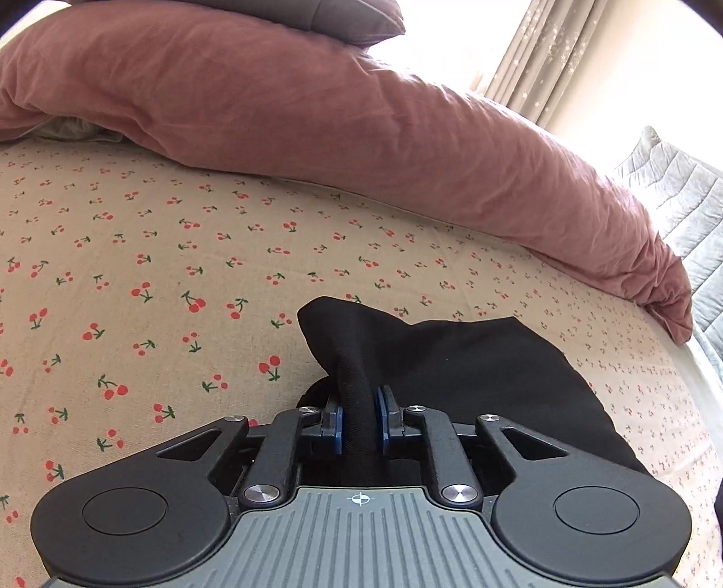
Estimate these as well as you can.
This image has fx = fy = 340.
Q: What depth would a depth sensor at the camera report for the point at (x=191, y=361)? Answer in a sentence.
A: The point at (x=191, y=361) has a depth from the camera of 16.6 centimeters.
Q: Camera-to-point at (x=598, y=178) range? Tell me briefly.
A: The point at (x=598, y=178) is at a depth of 48.7 centimeters.
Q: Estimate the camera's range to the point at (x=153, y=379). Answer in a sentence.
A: Seen from the camera, the point at (x=153, y=379) lies at a depth of 14.9 centimeters.
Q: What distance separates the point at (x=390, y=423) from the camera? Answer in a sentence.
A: Looking through the camera, the point at (x=390, y=423) is about 10.4 centimeters away.
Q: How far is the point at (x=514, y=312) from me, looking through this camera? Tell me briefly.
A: The point at (x=514, y=312) is at a depth of 33.1 centimeters.
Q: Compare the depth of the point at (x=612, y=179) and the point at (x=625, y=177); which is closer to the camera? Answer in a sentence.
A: Between the point at (x=625, y=177) and the point at (x=612, y=179), the nearer to the camera turns out to be the point at (x=612, y=179).
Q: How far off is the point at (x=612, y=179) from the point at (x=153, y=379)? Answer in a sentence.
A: Between the point at (x=153, y=379) and the point at (x=612, y=179), the distance is 82.5 centimeters.
